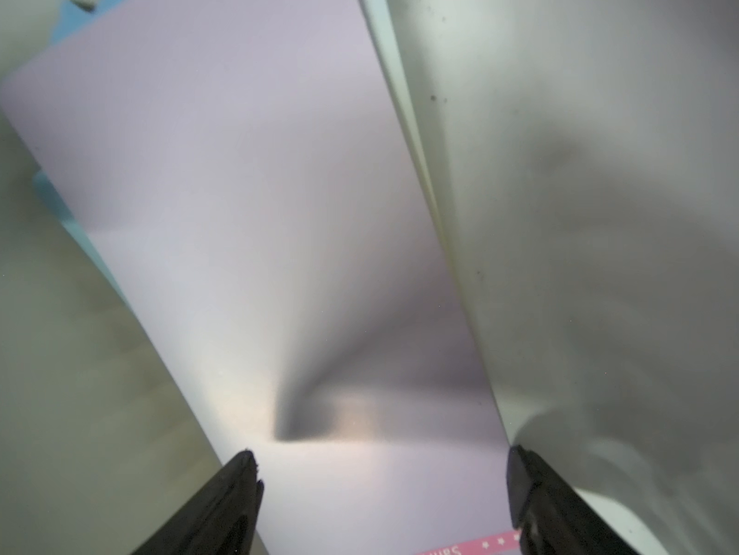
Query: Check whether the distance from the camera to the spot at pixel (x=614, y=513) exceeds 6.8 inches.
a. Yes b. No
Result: b
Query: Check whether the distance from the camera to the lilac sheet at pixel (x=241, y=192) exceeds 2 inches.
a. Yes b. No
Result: a
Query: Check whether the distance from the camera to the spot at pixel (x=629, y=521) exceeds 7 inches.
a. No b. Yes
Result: a
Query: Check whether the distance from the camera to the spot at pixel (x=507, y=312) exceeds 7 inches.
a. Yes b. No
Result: b
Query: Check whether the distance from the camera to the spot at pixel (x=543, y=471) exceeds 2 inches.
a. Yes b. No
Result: a
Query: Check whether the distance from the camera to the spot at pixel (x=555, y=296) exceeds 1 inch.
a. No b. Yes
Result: b
